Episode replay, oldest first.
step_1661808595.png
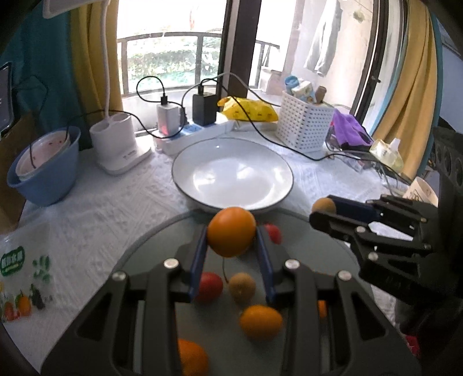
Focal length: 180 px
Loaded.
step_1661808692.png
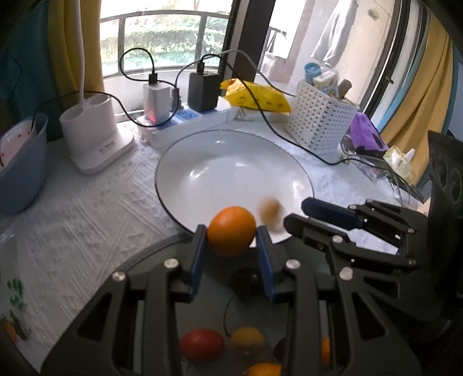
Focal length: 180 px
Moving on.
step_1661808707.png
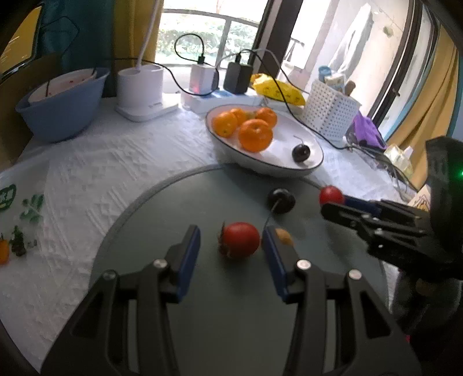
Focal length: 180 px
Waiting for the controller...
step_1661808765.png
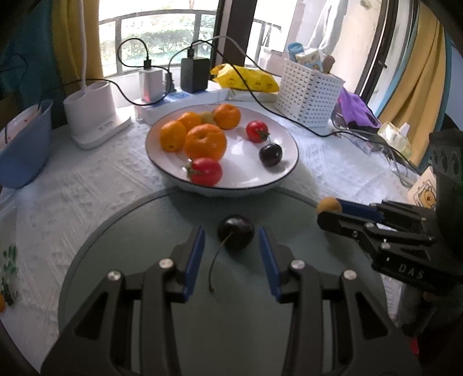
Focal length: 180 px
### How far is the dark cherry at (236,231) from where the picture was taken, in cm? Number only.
12.8

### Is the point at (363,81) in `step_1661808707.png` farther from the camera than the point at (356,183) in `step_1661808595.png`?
Yes.

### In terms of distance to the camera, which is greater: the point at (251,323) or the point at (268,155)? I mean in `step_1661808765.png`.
point at (268,155)

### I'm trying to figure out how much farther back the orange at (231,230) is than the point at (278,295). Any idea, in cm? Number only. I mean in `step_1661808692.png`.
4.2

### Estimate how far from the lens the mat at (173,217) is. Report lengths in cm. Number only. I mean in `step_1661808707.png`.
14.8

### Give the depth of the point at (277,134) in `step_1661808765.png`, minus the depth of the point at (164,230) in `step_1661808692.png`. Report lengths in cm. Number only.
6.6

